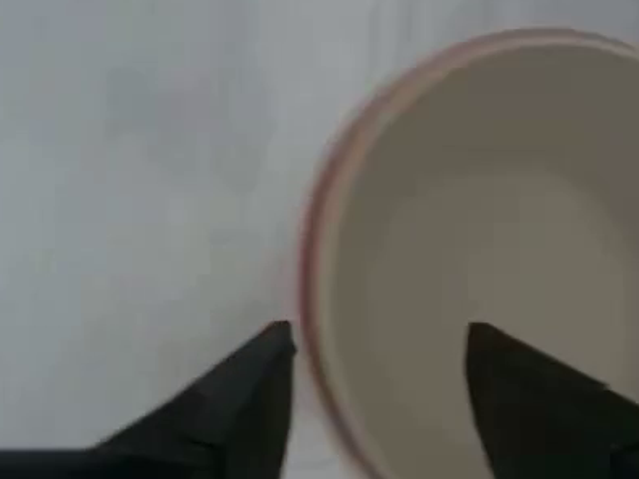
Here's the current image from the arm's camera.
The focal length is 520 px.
Q: For this image, is the camera closer to pixel (104, 381) or not, when compared with pixel (260, 397)?
A: No
Q: Check which of pixel (163, 141) and pixel (425, 350) is farther from the camera.
A: pixel (163, 141)
Q: What's the length of the vector from pixel (163, 141) to pixel (50, 4) (cm)?
A: 8.6
Q: I'd like to know the distance between pixel (425, 350) and pixel (288, 141). (in cm)
A: 13.3
Q: What's the as-the-crow-flies distance from pixel (228, 170) to pixel (260, 397) (cm)?
A: 20.1
Q: Would you say pixel (50, 4) lies more than 20 centimetres from where the camera is?
A: Yes
Q: Tell me the distance from the camera to pixel (228, 170). (in cm)
A: 26.3
Q: What's the camera's distance to pixel (288, 141) (cm)?
A: 26.8
